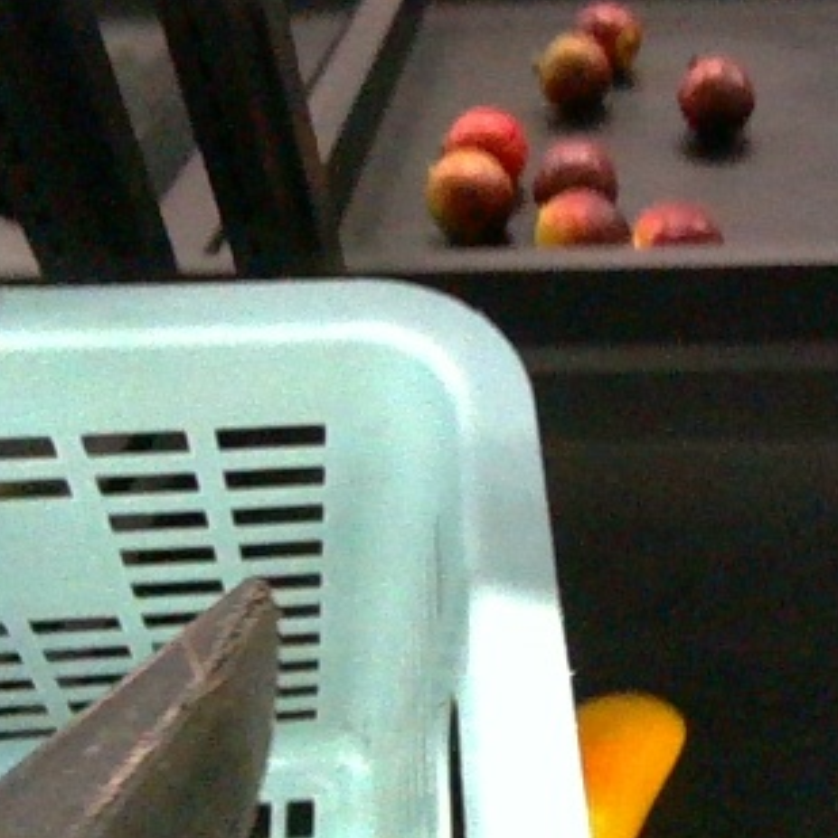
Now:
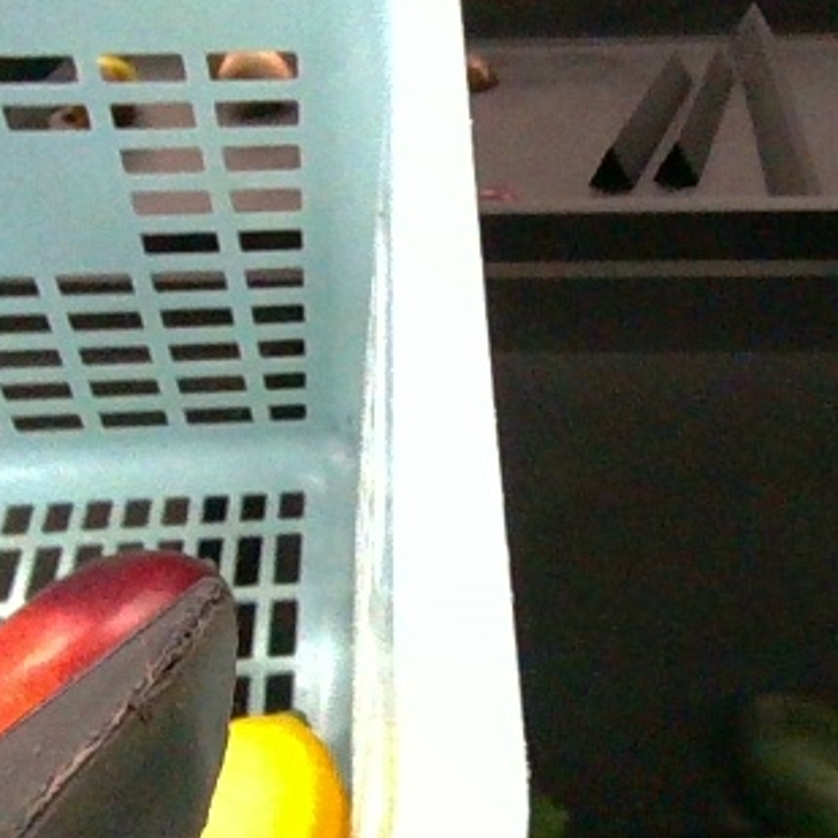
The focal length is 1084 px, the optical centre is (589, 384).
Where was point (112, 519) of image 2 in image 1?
hidden
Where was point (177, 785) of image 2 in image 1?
on the gripper
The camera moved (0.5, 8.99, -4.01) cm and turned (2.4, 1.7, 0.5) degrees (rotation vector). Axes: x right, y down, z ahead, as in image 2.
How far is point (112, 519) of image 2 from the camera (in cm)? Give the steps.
Match in image 1: hidden, so can't triangulate
Estimated depth ≈ 37.9 cm
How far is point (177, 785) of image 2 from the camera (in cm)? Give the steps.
Match in image 1: it moves with the camera, so can't triangulate
Estimated depth ≈ 8.7 cm
